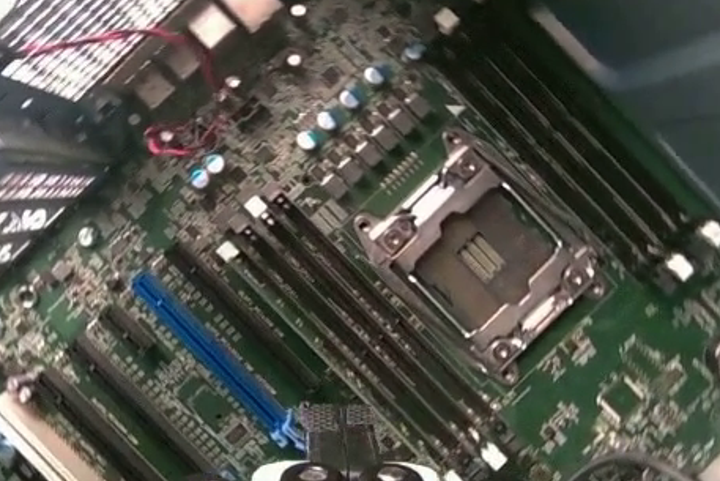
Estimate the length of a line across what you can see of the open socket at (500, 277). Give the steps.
Actual size ≈ 8.5 cm
Endpoints: (414, 191), (548, 325)
Size in pixels = √((548 − 414)² + (325 − 191)²) = 190 px
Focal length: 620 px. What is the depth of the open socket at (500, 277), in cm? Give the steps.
Distance = focal length × actual size / size in pixels = 620 × 8.5 / 190 = 27.7 cm
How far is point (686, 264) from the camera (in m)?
0.26
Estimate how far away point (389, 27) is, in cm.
28.2
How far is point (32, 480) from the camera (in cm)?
27.7
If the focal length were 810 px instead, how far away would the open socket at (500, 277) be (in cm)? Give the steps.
Distance = focal length × actual size / size in pixels = 810 × 8.5 / 190 = 36.2 cm
